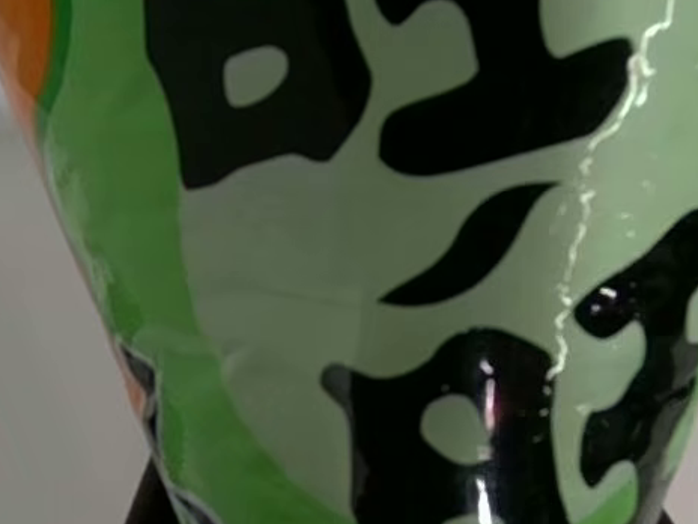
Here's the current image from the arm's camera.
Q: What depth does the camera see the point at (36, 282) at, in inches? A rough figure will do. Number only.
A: 10
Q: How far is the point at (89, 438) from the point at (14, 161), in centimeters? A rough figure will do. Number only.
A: 8
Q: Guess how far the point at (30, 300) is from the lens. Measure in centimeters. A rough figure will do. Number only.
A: 25
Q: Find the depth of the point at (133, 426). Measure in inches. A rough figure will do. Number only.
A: 9
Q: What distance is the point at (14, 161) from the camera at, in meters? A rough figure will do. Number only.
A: 0.26
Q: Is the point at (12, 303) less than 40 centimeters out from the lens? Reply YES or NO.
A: YES
